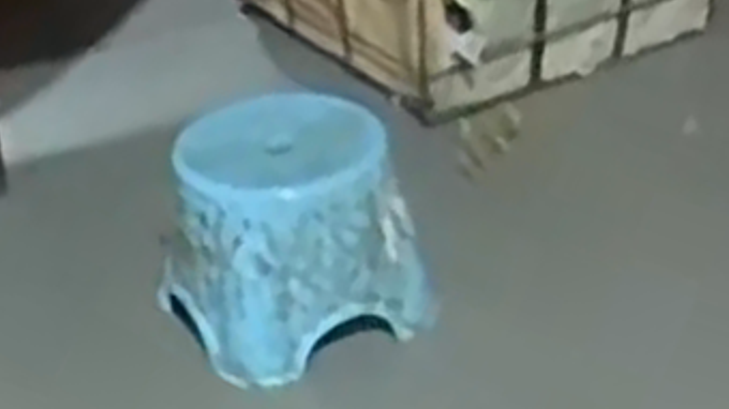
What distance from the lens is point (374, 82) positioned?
2.43 metres

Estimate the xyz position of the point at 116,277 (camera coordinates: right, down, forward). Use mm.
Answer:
(-357, 105, 2247)

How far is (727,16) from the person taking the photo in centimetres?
242.4

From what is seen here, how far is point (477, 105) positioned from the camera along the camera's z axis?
7.449 feet

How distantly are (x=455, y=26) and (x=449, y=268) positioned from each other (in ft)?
1.20

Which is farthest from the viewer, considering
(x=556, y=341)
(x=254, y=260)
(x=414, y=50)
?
(x=414, y=50)

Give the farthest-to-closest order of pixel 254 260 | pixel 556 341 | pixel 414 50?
1. pixel 414 50
2. pixel 556 341
3. pixel 254 260

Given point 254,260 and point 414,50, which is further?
point 414,50

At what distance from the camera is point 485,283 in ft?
6.91

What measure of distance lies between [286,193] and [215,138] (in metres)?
0.14

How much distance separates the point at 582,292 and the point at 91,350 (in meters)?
0.68

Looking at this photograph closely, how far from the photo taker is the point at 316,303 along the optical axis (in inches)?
70.21

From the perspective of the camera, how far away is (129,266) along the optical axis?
7.404ft

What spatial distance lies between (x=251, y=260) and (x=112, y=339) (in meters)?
0.53

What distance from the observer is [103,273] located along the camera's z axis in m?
2.25

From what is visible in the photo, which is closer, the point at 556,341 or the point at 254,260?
the point at 254,260

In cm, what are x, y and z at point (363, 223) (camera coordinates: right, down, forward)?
(-0.2, 2.2, 177.9)

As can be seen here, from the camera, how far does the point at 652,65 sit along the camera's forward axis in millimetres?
2372

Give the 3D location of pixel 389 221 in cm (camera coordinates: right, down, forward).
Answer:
(2.7, 2.0, 178.8)

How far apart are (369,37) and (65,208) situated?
0.52 meters

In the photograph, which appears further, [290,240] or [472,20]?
[472,20]

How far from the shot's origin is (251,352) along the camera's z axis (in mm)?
1771

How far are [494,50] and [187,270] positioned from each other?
25.38 inches
